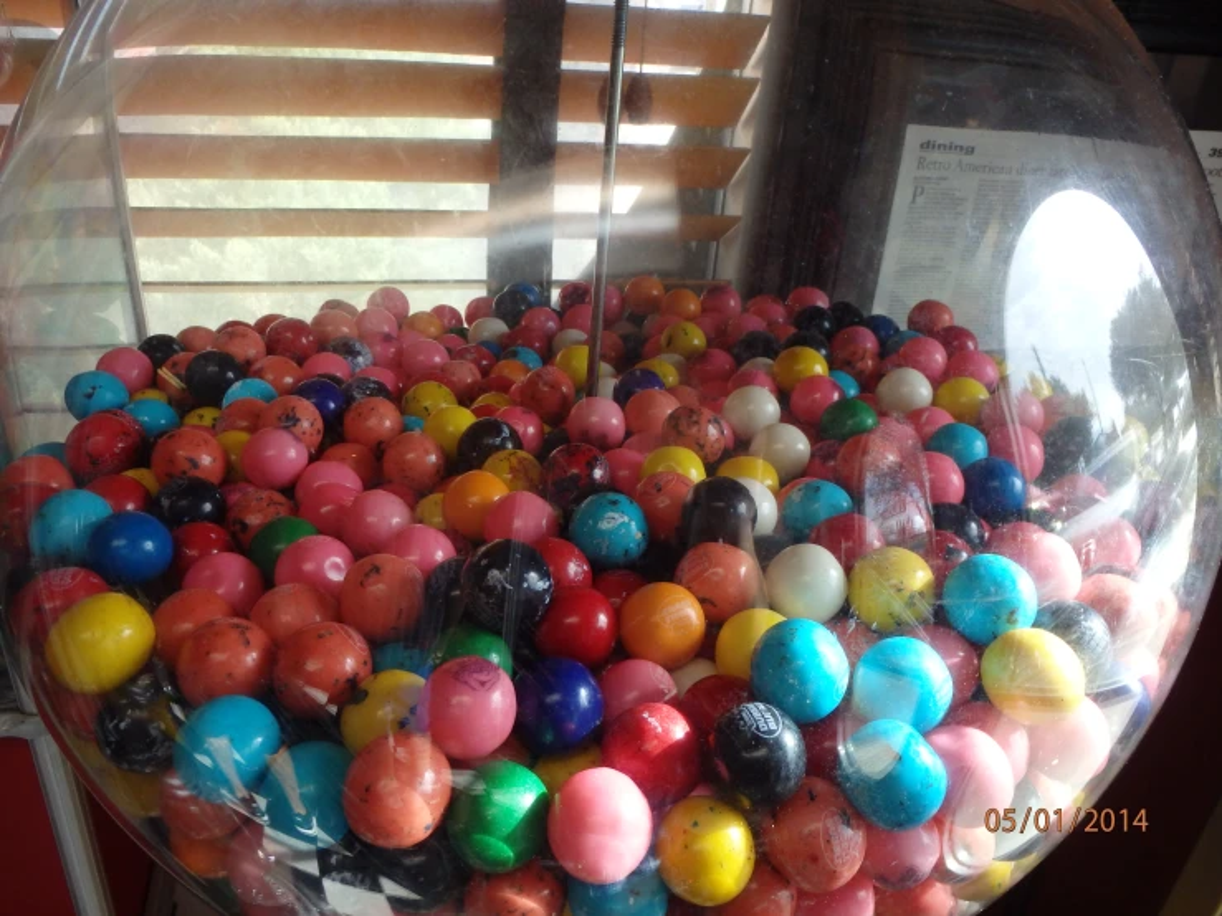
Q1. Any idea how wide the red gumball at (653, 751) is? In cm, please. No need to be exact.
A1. 2 centimetres

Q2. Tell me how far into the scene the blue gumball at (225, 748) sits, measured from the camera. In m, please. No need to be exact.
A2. 0.28 metres

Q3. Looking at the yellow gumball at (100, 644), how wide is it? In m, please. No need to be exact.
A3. 0.03 metres

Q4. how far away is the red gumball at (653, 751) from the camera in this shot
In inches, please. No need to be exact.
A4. 11 inches

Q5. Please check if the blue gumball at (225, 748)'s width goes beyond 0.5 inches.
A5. Yep

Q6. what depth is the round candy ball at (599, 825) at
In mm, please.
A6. 271 millimetres

